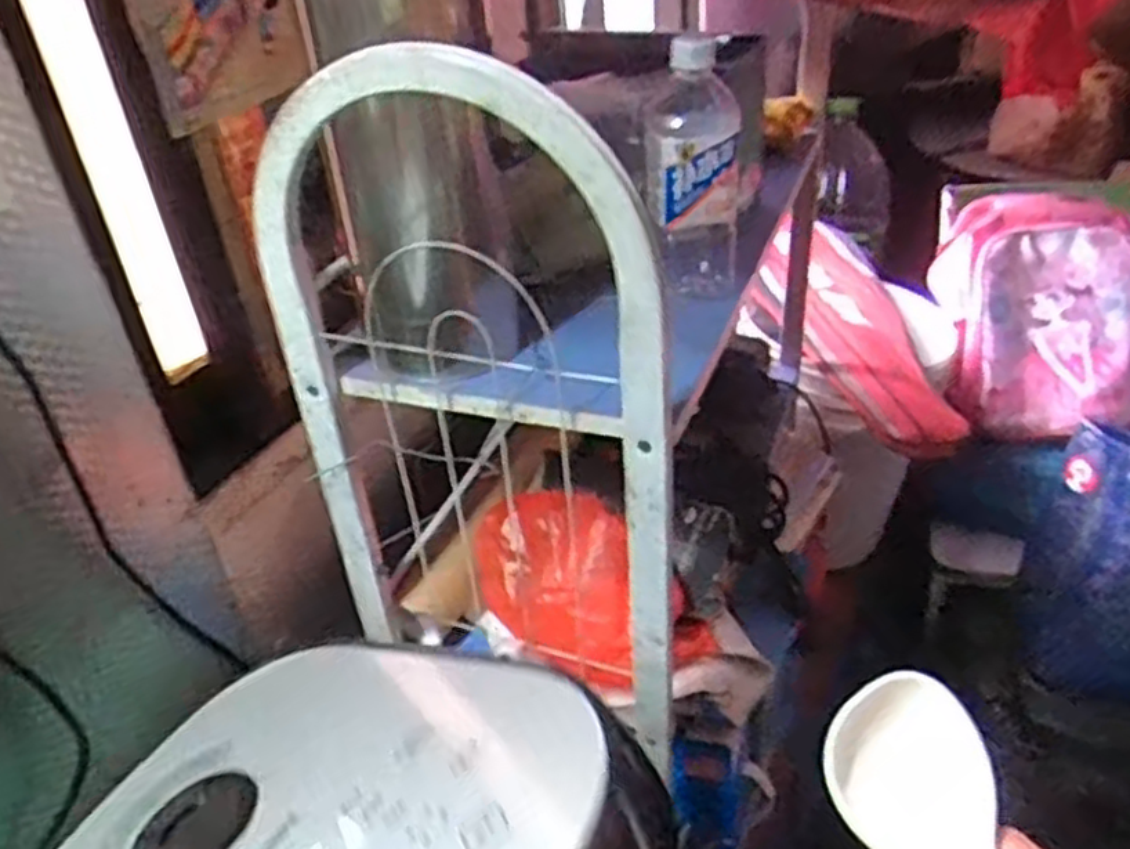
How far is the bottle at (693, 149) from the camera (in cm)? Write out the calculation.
Opposite edges: (691, 34), (691, 294)
Physical size: about 20.5 cm
Size in the image = 294 - 34 = 260 px
Focal length: about 940 px
Distance = focal length * physical size / size in the image = 940 * 20.5 / 260 = 74.1 cm
